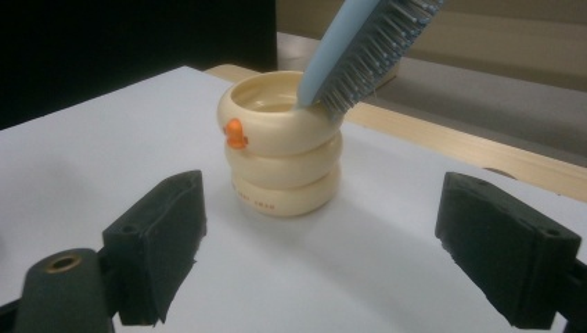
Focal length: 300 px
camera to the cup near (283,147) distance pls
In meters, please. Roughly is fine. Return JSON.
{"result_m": 0.22}
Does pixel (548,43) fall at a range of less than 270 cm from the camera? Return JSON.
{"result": true}
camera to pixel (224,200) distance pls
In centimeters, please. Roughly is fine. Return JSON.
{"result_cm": 29}
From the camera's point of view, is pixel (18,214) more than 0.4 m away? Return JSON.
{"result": false}
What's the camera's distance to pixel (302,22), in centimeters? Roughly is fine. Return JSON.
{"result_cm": 189}
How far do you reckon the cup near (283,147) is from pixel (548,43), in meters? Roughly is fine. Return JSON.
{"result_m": 1.49}
